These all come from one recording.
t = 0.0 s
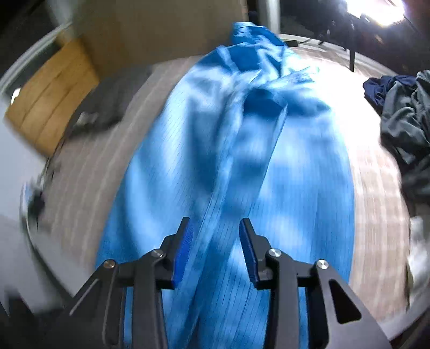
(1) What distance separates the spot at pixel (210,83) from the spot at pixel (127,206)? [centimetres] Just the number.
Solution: 21.0
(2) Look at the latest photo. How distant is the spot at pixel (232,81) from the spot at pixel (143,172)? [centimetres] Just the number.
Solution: 20.0
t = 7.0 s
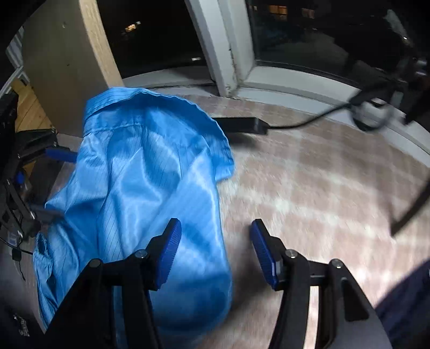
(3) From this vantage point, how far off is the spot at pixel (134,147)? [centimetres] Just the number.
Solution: 13.1
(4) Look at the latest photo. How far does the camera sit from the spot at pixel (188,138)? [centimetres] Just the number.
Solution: 12.9
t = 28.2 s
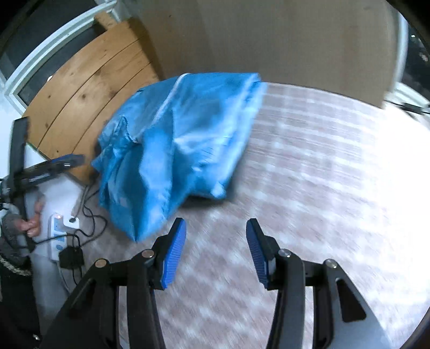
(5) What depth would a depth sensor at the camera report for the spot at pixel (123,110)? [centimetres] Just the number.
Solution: 31.6
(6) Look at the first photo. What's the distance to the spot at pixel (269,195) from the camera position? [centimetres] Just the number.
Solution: 14.4
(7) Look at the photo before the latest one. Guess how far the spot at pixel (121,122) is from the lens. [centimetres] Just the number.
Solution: 12.2
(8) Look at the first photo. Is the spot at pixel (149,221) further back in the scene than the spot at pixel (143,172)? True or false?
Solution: false
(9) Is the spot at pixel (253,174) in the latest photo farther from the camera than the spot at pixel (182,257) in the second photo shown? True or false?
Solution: true
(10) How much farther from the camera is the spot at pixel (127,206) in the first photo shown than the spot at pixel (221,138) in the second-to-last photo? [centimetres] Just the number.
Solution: 2.2
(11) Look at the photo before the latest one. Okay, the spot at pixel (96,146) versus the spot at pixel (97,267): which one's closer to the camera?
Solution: spot at pixel (97,267)
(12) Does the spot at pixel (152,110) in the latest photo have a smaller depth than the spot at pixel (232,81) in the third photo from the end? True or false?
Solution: false
